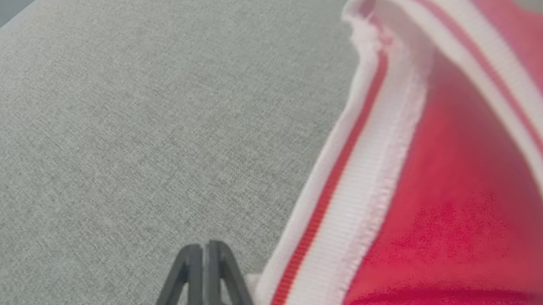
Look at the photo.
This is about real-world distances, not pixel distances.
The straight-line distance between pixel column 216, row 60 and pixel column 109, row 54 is 3.4 inches.
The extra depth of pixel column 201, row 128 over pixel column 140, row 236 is 1.2 inches.
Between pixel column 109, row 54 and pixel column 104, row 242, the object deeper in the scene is pixel column 109, row 54.
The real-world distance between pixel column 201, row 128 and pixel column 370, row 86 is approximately 2.8 inches.
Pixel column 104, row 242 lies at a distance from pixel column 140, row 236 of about 0.7 inches.
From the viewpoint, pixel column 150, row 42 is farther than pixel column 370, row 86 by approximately 3.1 inches.
